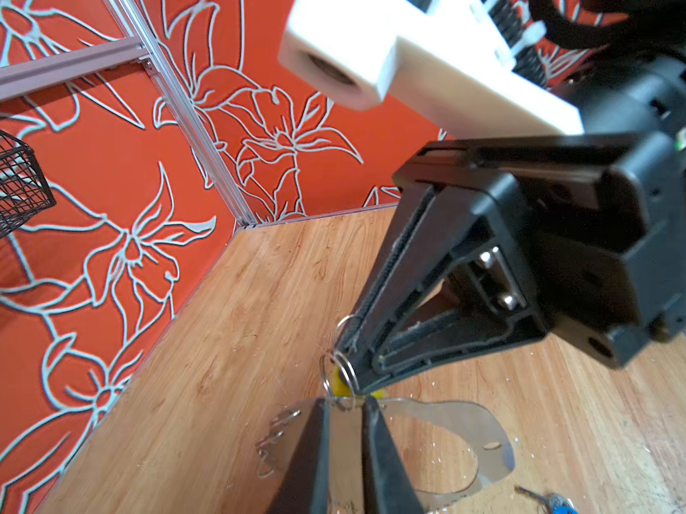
Of the surface at <234, 360> and the surface at <467, 288>, the shallower in depth is the surface at <467, 288>.
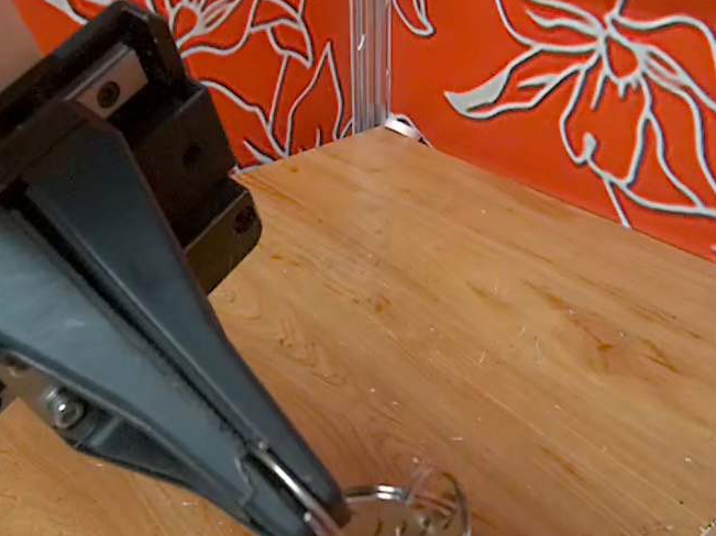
Of the surface at <277, 12> and the surface at <66, 130>, the shallower in depth is the surface at <66, 130>.
